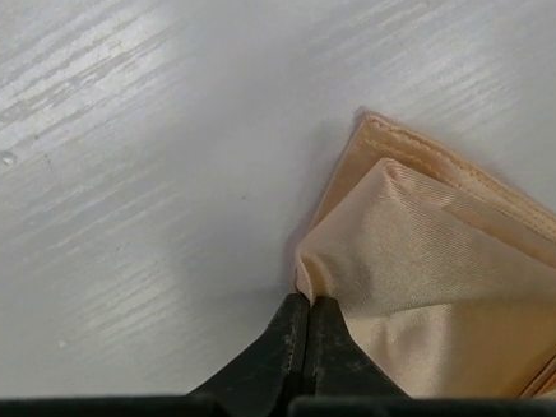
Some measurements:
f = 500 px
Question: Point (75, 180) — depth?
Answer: 132 mm

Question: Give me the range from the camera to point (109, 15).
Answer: 120 mm

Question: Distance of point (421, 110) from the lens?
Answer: 135 mm

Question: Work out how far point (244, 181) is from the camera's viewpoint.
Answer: 137 mm

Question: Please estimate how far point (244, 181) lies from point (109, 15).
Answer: 49 mm

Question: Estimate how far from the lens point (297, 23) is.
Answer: 124 mm

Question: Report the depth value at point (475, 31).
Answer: 129 mm

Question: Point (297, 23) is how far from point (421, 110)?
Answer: 40 mm

